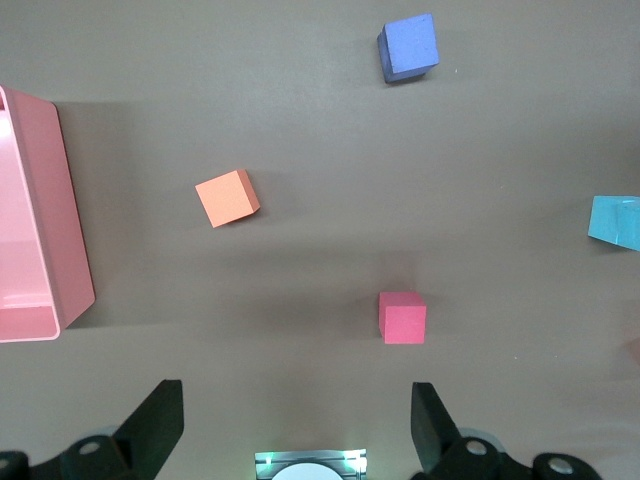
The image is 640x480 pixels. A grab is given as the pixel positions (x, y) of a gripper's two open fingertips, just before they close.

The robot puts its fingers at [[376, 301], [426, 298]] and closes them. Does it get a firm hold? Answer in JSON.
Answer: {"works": true}

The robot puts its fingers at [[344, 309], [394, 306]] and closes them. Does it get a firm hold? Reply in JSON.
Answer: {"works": false, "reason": "finger_hits_object"}

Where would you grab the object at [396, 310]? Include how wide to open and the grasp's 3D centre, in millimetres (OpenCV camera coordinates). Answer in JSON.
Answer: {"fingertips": [[374, 313], [427, 318]], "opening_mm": 81, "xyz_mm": [117, 108, 582]}

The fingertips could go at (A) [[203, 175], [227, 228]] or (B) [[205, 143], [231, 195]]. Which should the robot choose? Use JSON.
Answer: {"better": "A", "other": "finger_hits_object"}

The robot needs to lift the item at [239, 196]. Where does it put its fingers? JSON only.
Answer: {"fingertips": [[202, 176], [257, 214]]}

